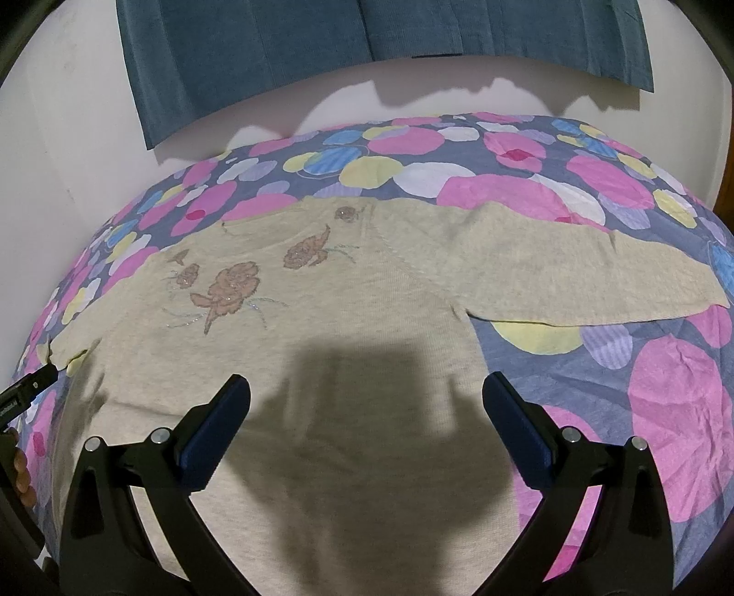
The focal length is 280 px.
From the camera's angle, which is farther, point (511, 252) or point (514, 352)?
point (511, 252)

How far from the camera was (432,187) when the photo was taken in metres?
0.334

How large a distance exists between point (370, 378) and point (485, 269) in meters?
0.135

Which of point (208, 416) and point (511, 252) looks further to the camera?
point (511, 252)

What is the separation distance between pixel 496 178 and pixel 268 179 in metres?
0.386

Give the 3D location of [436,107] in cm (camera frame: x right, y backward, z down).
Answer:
(18.7, -61.5, -50.2)

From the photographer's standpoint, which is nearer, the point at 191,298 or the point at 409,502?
the point at 409,502

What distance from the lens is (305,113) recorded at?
620 millimetres

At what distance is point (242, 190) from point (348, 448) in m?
0.472

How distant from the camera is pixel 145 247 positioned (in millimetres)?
413

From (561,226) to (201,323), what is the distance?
0.386 m

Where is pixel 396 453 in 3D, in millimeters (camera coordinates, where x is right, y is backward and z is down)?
(16, -134, 86)

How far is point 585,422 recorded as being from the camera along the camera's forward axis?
0.118 meters

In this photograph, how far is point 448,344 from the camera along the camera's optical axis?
0.576 ft

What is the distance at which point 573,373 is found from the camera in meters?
0.143

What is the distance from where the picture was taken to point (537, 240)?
0.237m

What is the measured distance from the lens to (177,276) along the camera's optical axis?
308 millimetres
